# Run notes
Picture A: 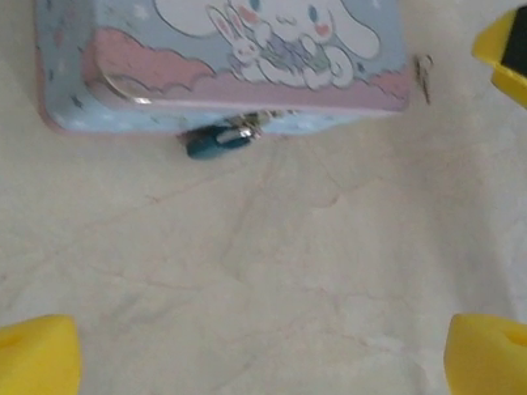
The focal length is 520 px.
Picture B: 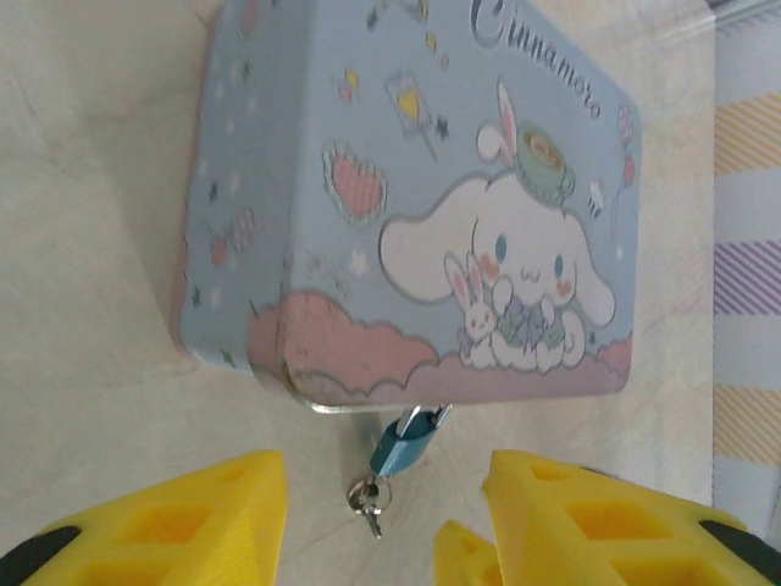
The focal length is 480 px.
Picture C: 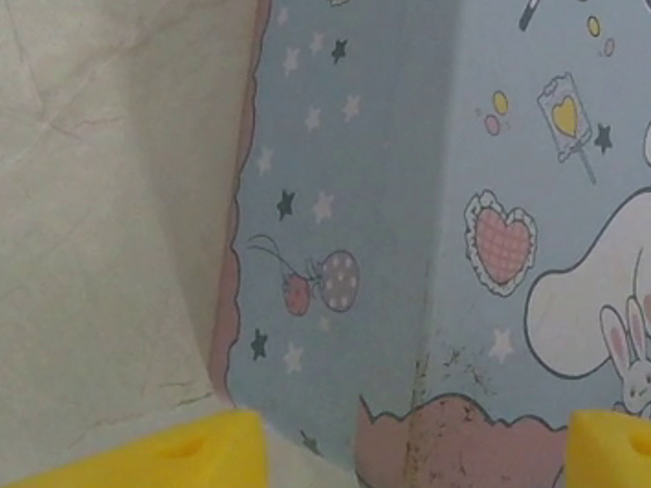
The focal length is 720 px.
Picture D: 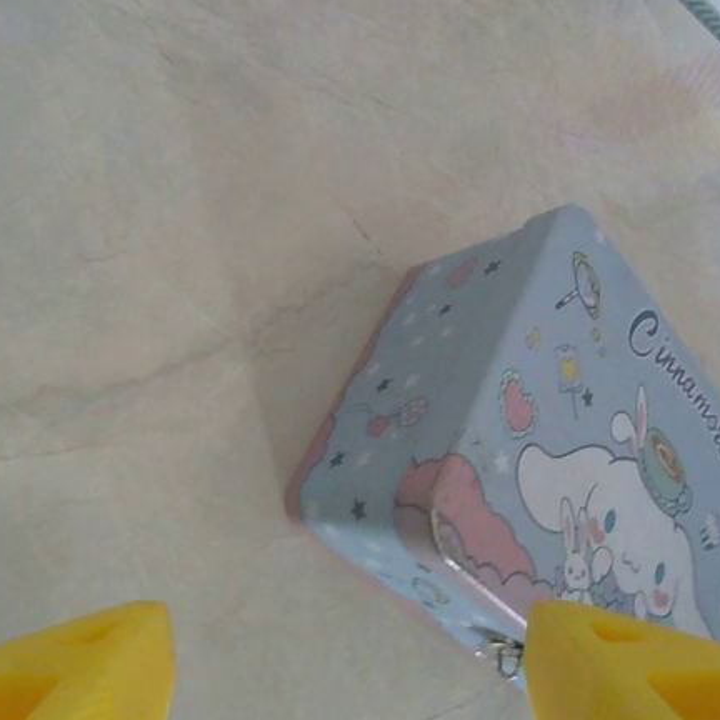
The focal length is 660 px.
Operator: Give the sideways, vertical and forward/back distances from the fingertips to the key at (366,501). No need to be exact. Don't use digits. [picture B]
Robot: One centimetre to the left, then ten centimetres down, then eight centimetres forward.
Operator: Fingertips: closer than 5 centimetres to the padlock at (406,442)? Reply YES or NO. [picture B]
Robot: NO.
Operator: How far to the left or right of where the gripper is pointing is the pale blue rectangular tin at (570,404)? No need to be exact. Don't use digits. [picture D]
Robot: Seven centimetres to the right.
